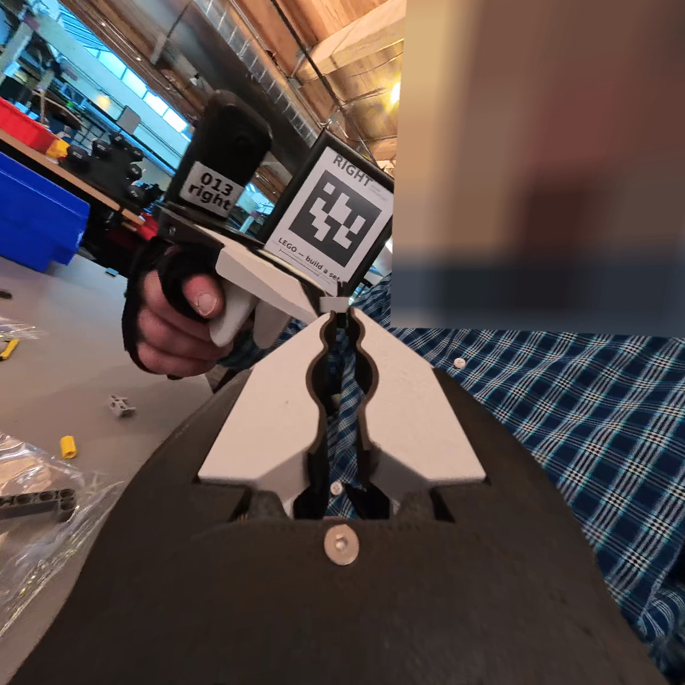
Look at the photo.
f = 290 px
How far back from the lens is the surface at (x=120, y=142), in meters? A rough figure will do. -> Estimated at 1.44 m.
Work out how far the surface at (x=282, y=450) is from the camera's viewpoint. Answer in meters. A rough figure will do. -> 0.07 m or so.
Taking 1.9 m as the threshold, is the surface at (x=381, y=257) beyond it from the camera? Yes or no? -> yes
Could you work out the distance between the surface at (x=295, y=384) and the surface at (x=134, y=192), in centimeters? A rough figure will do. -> Best guess: 194 cm.
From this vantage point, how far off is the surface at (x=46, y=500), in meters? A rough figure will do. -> The surface at (x=46, y=500) sits about 0.15 m away.
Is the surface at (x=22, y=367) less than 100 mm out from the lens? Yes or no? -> no
